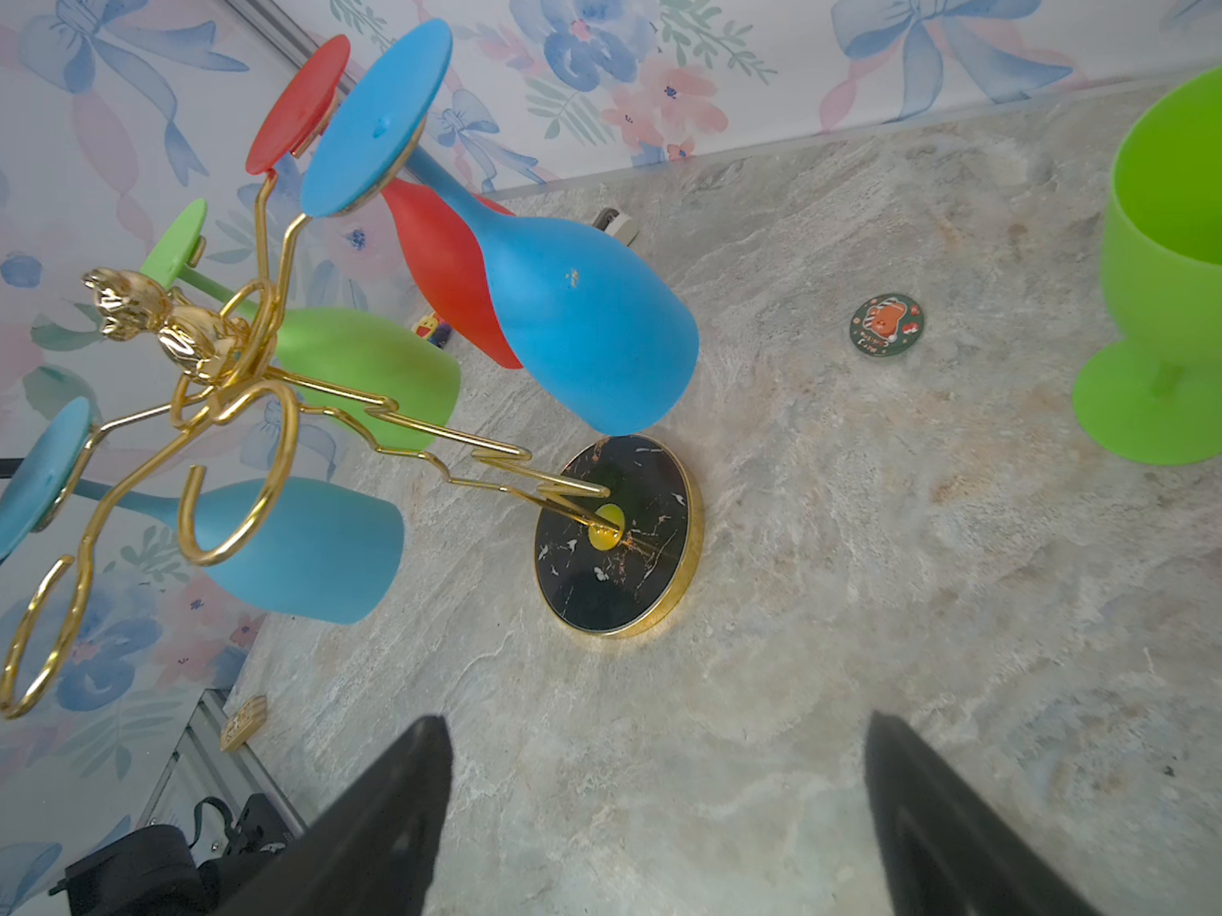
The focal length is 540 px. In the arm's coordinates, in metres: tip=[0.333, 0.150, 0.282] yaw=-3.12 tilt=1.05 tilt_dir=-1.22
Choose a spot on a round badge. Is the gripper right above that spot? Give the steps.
Round badge: at (886, 327)
Spot straight below the gripper: (885, 745)
Gap right in the picture ≈ 0.053 m
Gap up in the picture ≈ 0.248 m
Picture right, in the arm's axes = (cos(yaw), sin(yaw)) = (cos(-3.12), sin(-3.12)) = (-1.000, -0.022)
Picture up, in the arm's axes = (-sin(yaw), cos(yaw)) = (0.022, -1.000)
Move = gap right × picture right + gap up × picture up = 0.053 × (-1.000, -0.022) + 0.248 × (0.022, -1.000) = (-0.048, -0.249) m
New position = tip + move = (0.333, 0.150) + (-0.048, -0.249) = (0.285, -0.099) m
Distance to move = √((-0.048)² + (-0.249)²) = 0.254 m
Lined up (within 0.02 m)? 0.254 ≥ 0.02, so no
